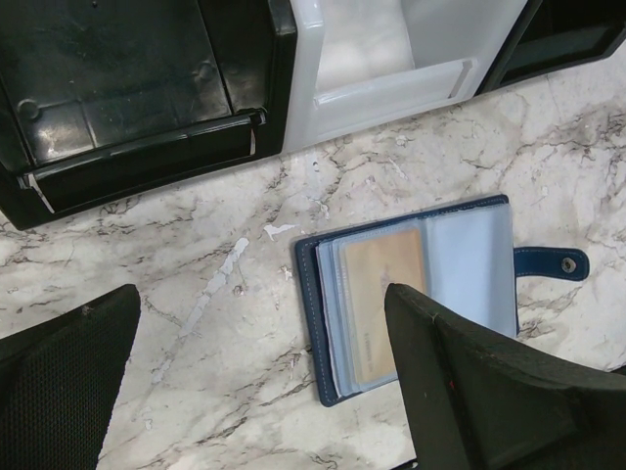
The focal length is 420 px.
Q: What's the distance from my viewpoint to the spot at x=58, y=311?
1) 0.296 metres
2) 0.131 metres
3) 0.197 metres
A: 3) 0.197 metres
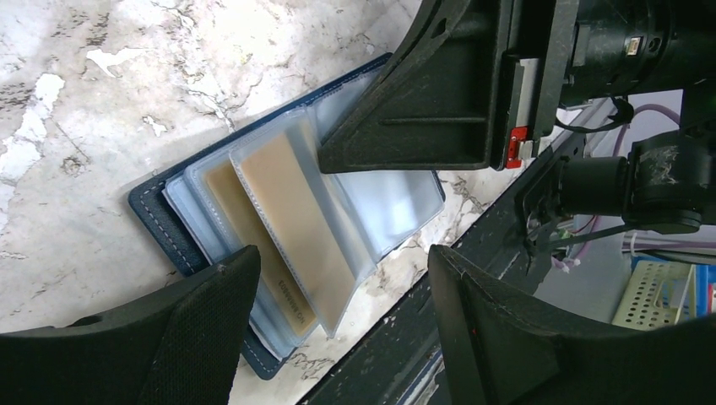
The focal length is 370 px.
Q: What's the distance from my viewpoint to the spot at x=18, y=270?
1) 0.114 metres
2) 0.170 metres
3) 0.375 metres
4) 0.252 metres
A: 1) 0.114 metres
